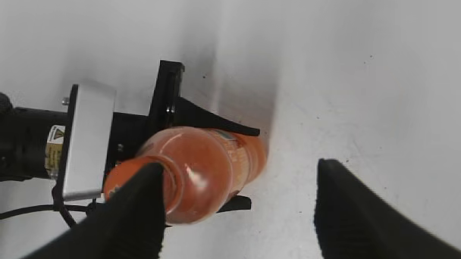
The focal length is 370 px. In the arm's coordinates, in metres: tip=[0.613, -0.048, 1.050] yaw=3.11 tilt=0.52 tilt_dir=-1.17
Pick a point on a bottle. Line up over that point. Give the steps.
Bottle: pixel (208, 172)
Spot straight below the gripper: (297, 147)
Error right in the picture ≈ -0.032 m
Error up in the picture ≈ -0.002 m
Picture right, in the arm's axes = (cos(yaw), sin(yaw)) = (cos(3.11), sin(3.11)) = (-1.000, 0.032)
Picture up, in the arm's axes = (-sin(yaw), cos(yaw)) = (-0.032, -1.000)
Move = error right × picture right + error up × picture up = -0.032 × (-1.000, 0.032) + (-0.002) × (-0.032, -1.000) = (0.032, 0.001) m
Goal = tip + move = (0.613, -0.048) + (0.032, 0.001) = (0.645, -0.047) m
Length of the move = √(0.032² + 0.001²) = 0.032 m
Lined up before the move (within 0.02 m)? 0.032 ≥ 0.02, so no
